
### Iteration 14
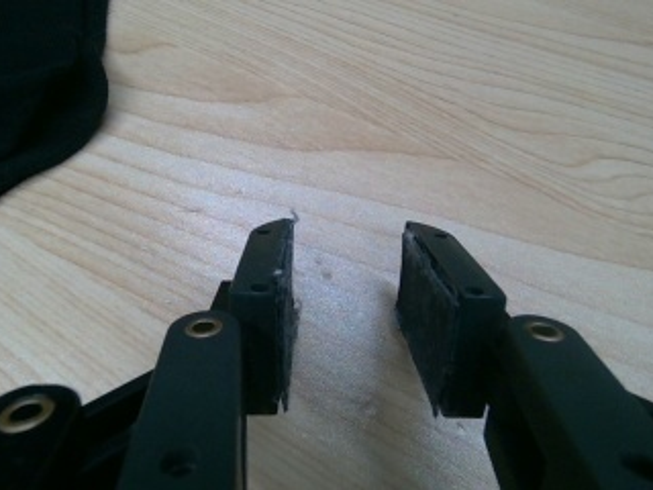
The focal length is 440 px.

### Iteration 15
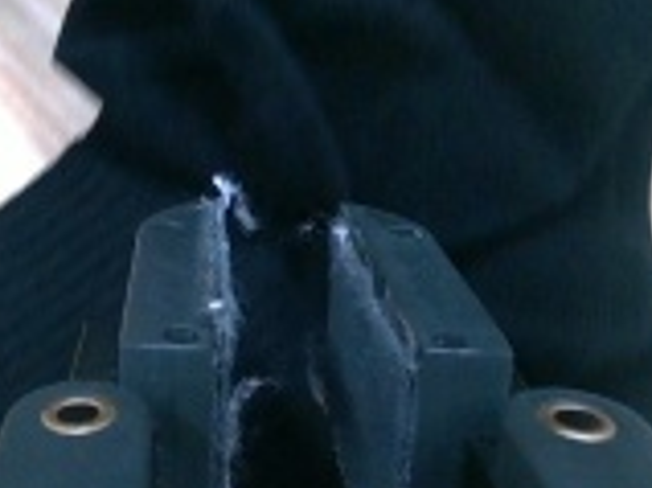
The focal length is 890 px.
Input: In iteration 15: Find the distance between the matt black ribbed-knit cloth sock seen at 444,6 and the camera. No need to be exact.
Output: 121 mm
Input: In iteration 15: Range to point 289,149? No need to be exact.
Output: 120 mm
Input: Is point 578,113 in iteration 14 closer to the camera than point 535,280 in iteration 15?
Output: No
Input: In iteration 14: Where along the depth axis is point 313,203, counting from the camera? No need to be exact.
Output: 126 mm
